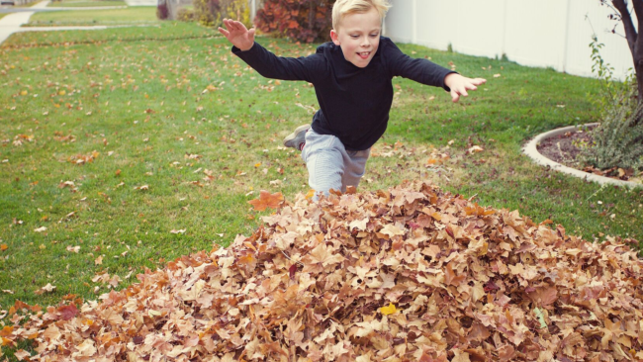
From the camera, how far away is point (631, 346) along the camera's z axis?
8.61 feet

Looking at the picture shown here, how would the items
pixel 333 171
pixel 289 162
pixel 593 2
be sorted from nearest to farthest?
pixel 333 171 < pixel 289 162 < pixel 593 2

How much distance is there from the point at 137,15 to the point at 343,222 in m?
34.6

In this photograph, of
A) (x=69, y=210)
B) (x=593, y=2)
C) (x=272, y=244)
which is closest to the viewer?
(x=272, y=244)

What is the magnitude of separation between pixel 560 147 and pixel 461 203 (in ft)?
12.8

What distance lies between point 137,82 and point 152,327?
9.37 m

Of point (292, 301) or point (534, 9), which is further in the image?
point (534, 9)

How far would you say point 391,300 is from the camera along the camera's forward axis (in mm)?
2528

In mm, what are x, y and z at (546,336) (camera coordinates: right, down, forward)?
(1007, 697, 2541)

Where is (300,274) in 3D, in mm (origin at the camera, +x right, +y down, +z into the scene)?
(-99, 437, 2685)

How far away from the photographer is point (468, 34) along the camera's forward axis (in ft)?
46.0

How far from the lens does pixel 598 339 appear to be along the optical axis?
2612mm

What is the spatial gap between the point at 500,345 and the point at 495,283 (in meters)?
0.35

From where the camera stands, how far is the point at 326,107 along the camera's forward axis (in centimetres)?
366

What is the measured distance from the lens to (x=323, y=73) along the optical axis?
3.60 metres

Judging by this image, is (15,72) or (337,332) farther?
(15,72)

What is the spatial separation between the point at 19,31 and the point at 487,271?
77.1ft

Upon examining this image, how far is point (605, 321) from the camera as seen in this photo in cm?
267

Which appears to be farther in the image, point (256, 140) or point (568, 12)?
point (568, 12)

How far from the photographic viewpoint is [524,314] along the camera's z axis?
2.64m

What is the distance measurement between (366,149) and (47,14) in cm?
3769

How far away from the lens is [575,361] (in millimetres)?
2463

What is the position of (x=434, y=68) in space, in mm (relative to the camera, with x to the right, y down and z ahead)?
(641, -635, 3241)
